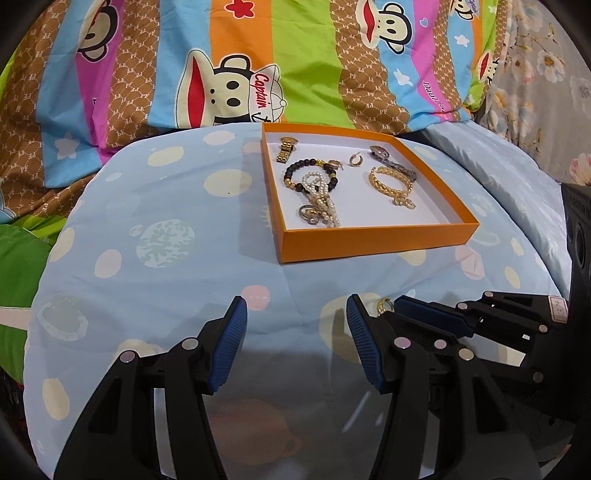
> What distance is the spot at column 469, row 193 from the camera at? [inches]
approximately 11.4 in
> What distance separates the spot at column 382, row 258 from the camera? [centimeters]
approximately 17.3 cm
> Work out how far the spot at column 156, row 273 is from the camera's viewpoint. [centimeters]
approximately 14.1 cm
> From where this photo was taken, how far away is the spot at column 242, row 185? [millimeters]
approximately 217 mm
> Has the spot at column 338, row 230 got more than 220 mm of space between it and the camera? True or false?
false
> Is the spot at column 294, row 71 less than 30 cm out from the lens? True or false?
false
